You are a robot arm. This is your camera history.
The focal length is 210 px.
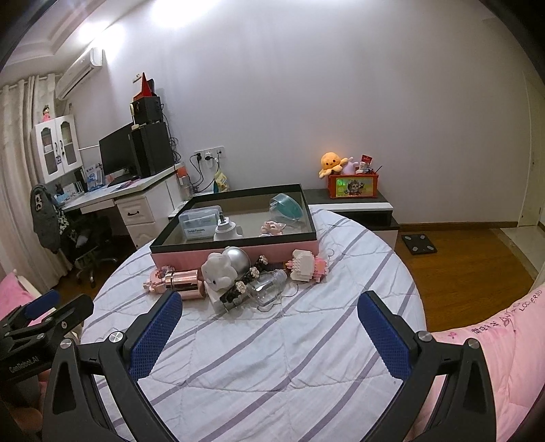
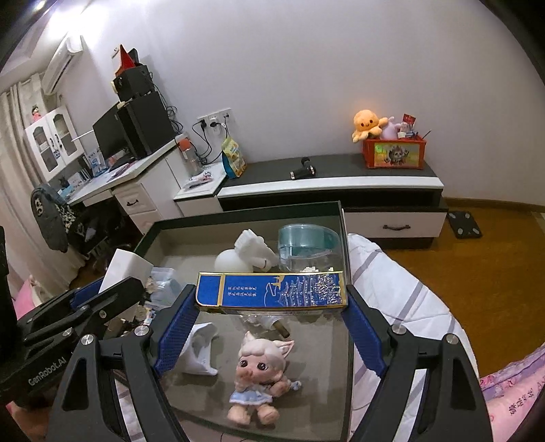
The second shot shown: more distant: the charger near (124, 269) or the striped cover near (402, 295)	The striped cover.
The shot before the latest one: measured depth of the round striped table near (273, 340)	21.6 centimetres.
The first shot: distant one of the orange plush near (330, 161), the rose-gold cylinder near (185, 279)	The orange plush.
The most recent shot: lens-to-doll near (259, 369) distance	13.5 centimetres.
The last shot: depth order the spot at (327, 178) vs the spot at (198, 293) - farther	The spot at (327, 178).
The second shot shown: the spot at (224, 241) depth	29.2 centimetres.
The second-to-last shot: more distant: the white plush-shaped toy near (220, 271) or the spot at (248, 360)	The white plush-shaped toy near (220, 271).
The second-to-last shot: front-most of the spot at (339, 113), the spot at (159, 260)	The spot at (159, 260).
